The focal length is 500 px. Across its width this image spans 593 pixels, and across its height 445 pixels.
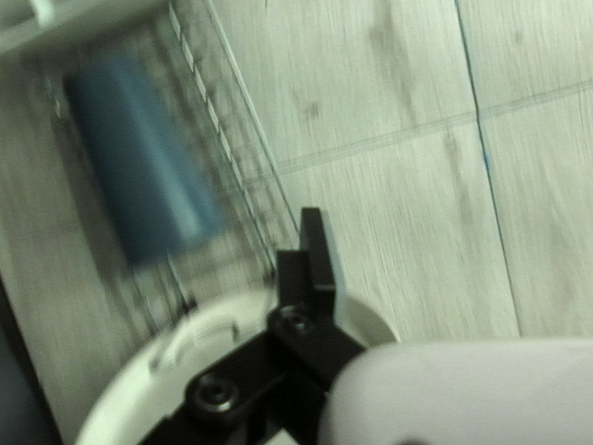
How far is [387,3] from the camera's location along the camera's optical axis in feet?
1.354

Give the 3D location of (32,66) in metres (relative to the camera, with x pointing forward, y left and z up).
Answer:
(0.436, 0.236, 0.139)

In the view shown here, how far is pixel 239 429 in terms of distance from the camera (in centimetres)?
9.6

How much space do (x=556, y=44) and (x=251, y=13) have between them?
0.804ft

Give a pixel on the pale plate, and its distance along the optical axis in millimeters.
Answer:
(102, 417), 384 millimeters

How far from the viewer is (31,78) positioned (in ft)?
1.445

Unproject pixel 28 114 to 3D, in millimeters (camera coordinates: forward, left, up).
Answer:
(447, 247, 99)

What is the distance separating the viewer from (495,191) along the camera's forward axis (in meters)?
0.436

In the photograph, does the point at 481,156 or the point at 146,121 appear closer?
the point at 146,121

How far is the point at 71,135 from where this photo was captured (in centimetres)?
44.8

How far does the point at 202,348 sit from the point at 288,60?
26.3 cm

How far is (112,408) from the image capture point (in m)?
0.391

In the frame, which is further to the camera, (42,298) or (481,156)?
(42,298)

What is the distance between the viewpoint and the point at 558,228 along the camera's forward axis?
439 mm

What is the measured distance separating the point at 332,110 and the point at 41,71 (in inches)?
10.30

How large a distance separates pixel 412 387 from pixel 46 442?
22.04 inches

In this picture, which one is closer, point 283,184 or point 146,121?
point 146,121

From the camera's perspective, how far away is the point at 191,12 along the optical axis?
0.422 m
